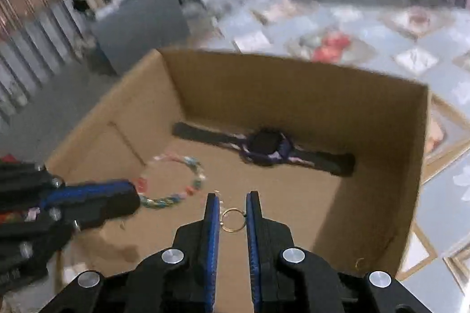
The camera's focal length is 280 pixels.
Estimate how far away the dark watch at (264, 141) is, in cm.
28.8
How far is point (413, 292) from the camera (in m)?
0.148
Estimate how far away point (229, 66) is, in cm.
24.8
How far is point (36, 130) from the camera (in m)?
1.373
